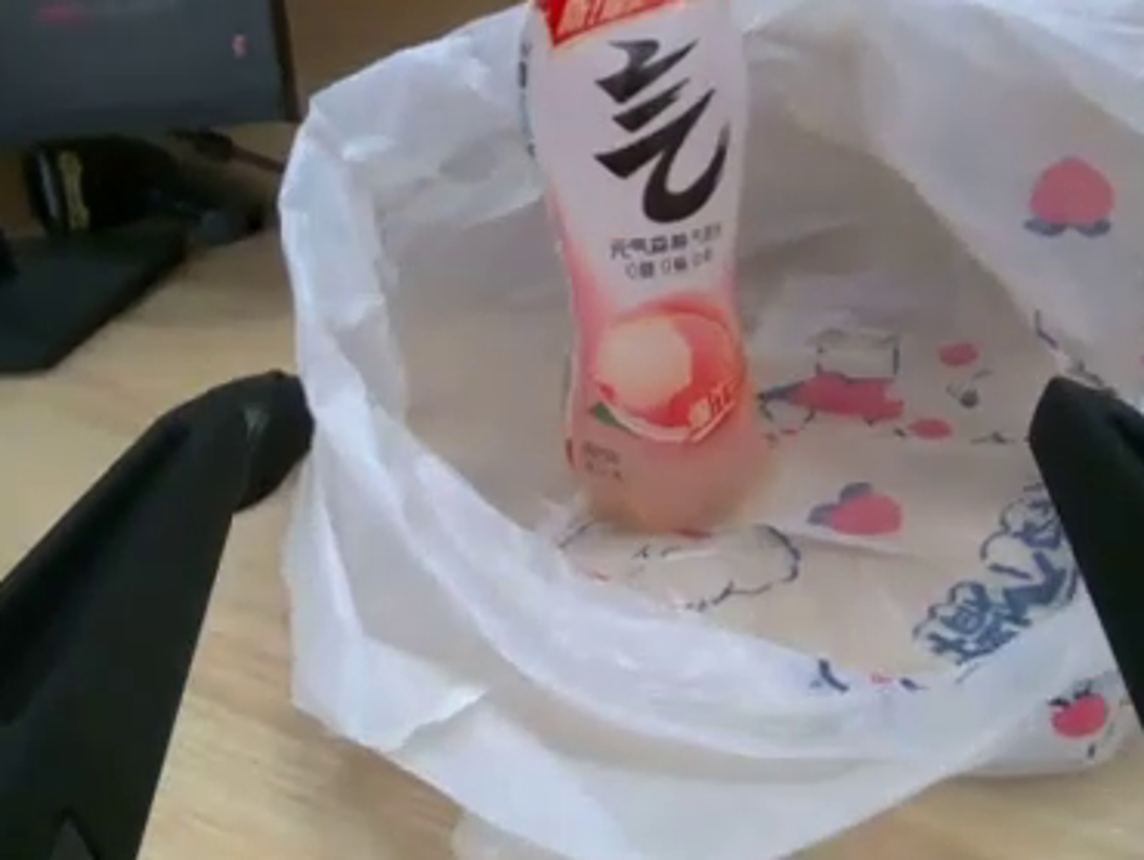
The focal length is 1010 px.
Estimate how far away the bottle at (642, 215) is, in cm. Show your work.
Physical span ≈ 5.4 cm
Edges: (551, 221), (736, 209)
Apparent span = √((736 − 551)² + (221 − 209)²) = 185 px
Depth = focal length × physical span / apparent span = 1010 × 5.4 / 185 = 29.5 cm
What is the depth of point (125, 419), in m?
0.46
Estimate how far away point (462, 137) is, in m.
0.37
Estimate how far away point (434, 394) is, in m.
0.41
